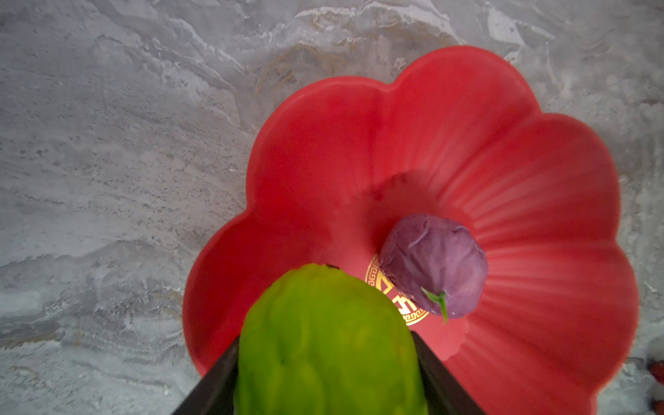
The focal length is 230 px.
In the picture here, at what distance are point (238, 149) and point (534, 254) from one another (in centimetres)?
21.5

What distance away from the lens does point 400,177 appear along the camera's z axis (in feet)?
0.533

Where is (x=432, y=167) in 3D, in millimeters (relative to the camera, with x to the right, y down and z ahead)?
(74, -30, 161)

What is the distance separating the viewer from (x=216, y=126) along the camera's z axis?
149mm

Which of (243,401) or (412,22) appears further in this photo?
(412,22)

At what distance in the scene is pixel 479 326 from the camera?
17.8 cm

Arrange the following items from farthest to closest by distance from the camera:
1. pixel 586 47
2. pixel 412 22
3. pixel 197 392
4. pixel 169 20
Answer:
pixel 586 47, pixel 412 22, pixel 169 20, pixel 197 392

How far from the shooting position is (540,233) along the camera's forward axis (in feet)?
0.523

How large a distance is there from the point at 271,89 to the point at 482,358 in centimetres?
23.4

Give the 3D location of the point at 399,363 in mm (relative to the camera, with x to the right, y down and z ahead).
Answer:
(21, 39, 65)

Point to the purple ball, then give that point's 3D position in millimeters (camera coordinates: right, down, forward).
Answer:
(435, 262), at (55, 23, 117)

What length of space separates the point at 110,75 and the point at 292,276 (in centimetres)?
16.1

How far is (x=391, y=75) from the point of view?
0.164 metres

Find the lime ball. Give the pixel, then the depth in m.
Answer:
(315, 305), 0.073 m

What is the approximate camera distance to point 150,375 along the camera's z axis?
15.0 centimetres

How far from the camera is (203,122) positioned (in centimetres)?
14.8

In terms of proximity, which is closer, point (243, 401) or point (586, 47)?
point (243, 401)

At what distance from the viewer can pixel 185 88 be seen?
14.5 centimetres

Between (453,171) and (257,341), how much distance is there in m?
0.154
